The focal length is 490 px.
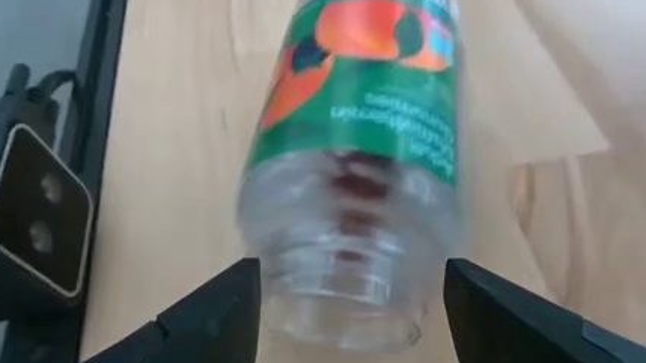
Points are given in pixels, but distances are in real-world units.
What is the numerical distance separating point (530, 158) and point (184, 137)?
0.138m

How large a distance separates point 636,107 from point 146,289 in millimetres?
199

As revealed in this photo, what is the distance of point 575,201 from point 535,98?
0.169 feet

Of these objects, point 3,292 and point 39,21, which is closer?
point 3,292

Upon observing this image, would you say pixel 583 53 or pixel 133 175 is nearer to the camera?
pixel 133 175

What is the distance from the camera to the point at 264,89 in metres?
0.217

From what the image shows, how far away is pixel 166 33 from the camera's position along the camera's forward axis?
0.813 feet

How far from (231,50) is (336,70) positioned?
119mm

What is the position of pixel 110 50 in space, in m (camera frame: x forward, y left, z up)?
(0.242, 0.106, 0.065)

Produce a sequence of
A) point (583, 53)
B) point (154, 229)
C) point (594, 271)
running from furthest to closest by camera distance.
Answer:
point (583, 53) → point (154, 229) → point (594, 271)

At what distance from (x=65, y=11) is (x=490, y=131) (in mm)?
1857

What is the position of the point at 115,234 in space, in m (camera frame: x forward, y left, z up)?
(0.176, 0.076, -0.019)

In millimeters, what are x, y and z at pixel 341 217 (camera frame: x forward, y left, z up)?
(116, -4, -9)

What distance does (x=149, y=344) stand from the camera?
0.215 ft

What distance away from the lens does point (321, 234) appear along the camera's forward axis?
0.380ft

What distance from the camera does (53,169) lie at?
0.152 meters

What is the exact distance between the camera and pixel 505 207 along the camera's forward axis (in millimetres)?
173

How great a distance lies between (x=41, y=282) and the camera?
0.135m

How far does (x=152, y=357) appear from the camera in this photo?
62mm

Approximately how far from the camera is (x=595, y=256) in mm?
159

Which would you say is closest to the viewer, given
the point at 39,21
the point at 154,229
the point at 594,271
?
the point at 594,271

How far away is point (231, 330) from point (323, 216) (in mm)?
44

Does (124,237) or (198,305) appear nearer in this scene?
(198,305)
